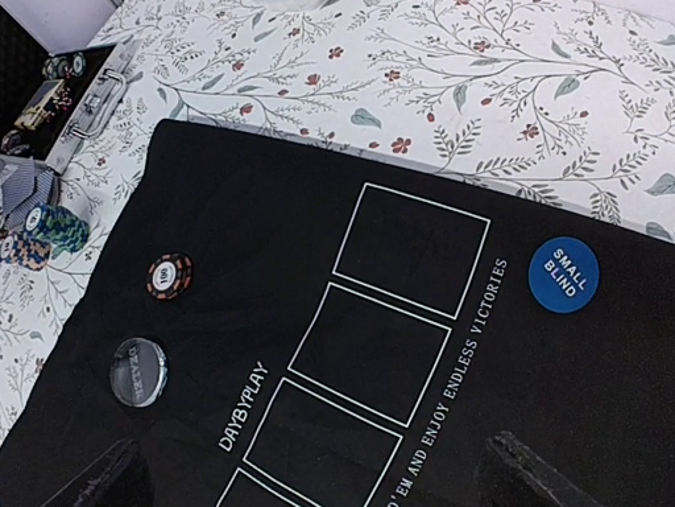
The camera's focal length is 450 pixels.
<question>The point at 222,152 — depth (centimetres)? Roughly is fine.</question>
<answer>approx. 39 cm</answer>
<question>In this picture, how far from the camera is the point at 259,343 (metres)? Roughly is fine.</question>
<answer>approx. 0.33 m</answer>
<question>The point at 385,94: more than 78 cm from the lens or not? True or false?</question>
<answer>false</answer>
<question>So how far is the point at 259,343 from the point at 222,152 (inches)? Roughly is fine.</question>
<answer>approx. 7 in</answer>
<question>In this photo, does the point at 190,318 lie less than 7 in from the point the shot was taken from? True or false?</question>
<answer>false</answer>
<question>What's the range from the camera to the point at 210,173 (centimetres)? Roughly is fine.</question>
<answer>approx. 39 cm</answer>
